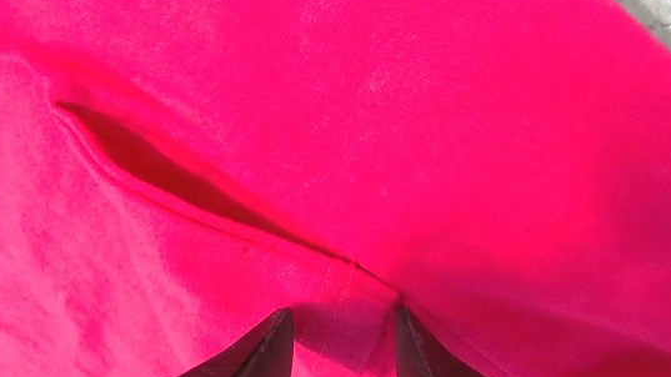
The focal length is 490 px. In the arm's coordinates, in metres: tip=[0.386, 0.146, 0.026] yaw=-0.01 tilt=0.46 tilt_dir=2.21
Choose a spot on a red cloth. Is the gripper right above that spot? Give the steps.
Red cloth: at (198, 149)
Going straight down, the gripper lands at: (343, 319)
Offset right in the image ≈ -0.042 m
Offset up in the image ≈ 0.049 m
Image right, in the arm's axes = (cos(yaw), sin(yaw)) = (cos(-0.01), sin(-0.01)) = (1.000, -0.010)
Image up, in the arm's axes = (-sin(yaw), cos(yaw)) = (0.010, 1.000)
Move = offset right × image right + offset up × image up = -0.042 × (1.000, -0.010) + 0.049 × (0.010, 1.000) = (-0.042, 0.049) m
Goal = tip + move = (0.386, 0.146) + (-0.042, 0.049) = (0.344, 0.195) m
Distance to move = √((-0.042)² + 0.049²) = 0.065 m
Lined up (within 0.02 m)? 0.065 ≥ 0.02, so no
